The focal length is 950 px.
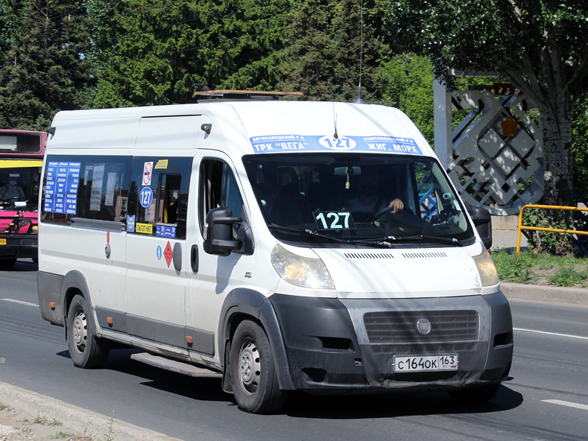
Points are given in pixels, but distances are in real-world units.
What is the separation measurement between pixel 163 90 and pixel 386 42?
12142mm

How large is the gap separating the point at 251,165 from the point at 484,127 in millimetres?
21413

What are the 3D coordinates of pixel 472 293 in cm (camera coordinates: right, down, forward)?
(131, 53, 699)

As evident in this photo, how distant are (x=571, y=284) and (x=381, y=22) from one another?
30.9 meters

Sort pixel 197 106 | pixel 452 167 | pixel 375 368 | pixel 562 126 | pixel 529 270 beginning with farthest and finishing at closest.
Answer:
pixel 452 167 > pixel 562 126 > pixel 529 270 > pixel 197 106 > pixel 375 368

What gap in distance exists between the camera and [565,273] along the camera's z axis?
16.1m

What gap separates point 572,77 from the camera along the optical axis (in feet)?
66.7

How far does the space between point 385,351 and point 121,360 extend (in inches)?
166

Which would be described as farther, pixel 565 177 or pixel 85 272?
pixel 565 177

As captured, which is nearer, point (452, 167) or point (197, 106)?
point (197, 106)

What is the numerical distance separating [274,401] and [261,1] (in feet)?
147

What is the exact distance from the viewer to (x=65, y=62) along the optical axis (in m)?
63.7

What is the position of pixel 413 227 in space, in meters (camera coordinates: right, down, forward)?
(0.93, 0.06, 7.42)

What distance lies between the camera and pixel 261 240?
7037mm

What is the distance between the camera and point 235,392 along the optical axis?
730 cm

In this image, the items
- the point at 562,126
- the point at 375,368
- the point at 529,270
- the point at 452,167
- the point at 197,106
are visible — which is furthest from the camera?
the point at 452,167

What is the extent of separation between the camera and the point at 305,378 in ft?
22.0

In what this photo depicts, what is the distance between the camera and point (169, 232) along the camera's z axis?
26.6 feet

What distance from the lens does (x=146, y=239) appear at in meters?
8.40

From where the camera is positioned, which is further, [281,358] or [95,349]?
[95,349]

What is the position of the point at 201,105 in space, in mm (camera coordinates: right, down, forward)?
(-778, -969, 8002)

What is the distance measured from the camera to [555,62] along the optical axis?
66.7 ft

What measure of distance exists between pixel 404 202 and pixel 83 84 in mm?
61766
